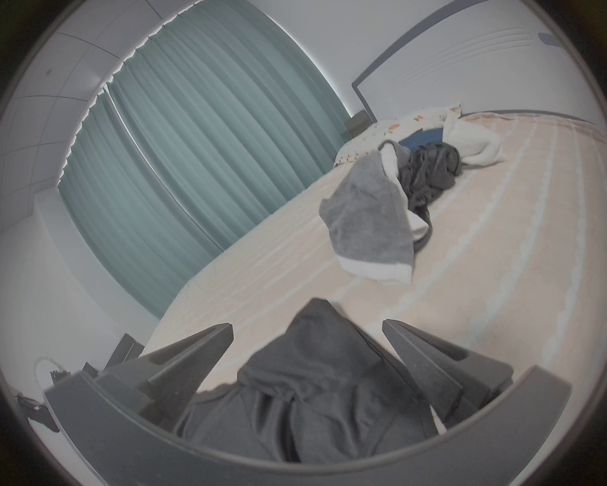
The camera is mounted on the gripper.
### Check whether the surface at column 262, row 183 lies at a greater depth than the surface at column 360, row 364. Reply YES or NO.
YES

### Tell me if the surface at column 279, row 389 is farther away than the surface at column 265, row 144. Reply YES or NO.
NO

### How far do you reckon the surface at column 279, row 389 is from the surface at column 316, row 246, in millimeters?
291 mm

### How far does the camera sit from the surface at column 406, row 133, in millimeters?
469 mm

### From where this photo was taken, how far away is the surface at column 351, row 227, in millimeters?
238 mm

